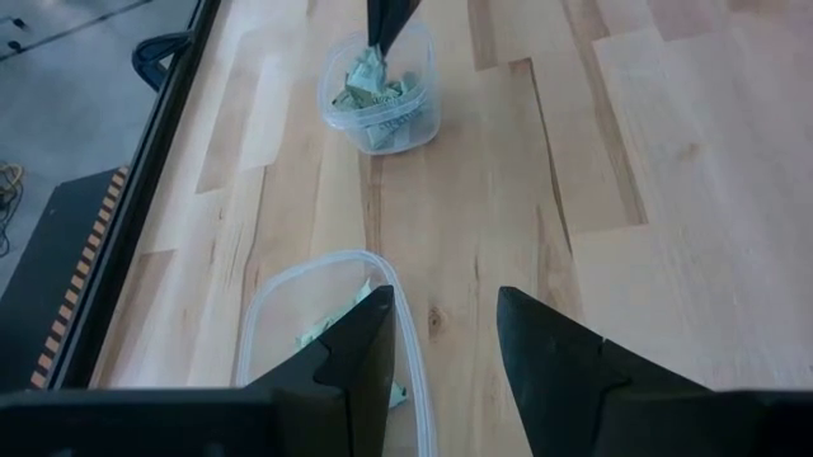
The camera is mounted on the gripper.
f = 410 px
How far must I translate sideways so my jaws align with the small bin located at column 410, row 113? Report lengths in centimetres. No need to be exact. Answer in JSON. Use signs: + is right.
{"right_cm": -1}
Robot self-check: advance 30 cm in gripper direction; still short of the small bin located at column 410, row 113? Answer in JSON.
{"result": false}
